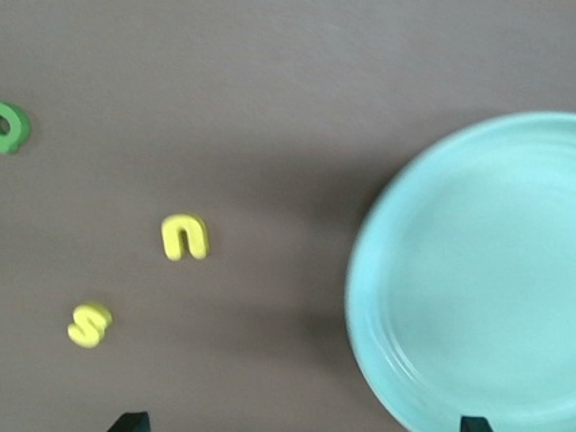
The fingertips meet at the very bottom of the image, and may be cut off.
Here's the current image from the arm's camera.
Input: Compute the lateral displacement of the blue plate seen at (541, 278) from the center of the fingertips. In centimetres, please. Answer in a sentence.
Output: Taken left-right from the claw, the blue plate seen at (541, 278) is located 12.3 cm right.
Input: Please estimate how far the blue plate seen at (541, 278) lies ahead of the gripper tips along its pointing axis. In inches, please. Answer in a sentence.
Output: For the fingertips to be even with the blue plate seen at (541, 278), the arm must advance 5.2 in.
